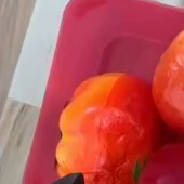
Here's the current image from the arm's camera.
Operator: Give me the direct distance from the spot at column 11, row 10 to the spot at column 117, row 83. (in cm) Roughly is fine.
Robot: 13
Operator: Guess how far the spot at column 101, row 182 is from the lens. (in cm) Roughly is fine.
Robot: 18
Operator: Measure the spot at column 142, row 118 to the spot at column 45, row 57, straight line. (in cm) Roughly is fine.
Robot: 12
